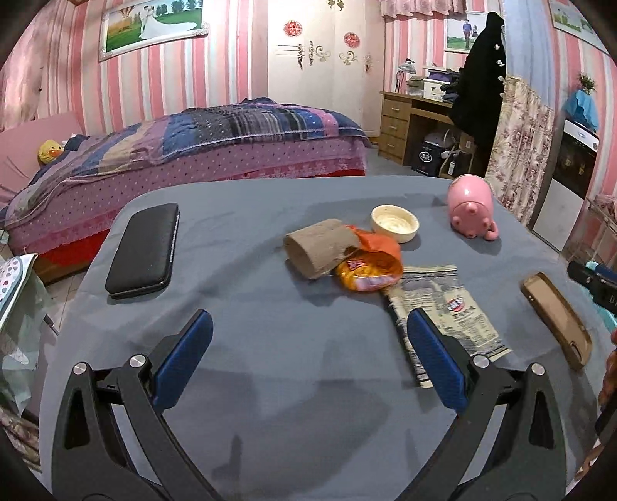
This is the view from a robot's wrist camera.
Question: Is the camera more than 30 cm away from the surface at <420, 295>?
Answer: nope

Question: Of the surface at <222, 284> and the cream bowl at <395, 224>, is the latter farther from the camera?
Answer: yep

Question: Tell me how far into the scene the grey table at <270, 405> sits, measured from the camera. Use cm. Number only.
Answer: 12.8

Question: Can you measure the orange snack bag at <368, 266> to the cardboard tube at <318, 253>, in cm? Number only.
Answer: 5.1

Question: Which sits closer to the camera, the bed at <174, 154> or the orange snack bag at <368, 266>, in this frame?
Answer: orange snack bag

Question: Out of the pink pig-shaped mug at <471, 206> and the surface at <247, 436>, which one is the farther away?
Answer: pink pig-shaped mug at <471, 206>

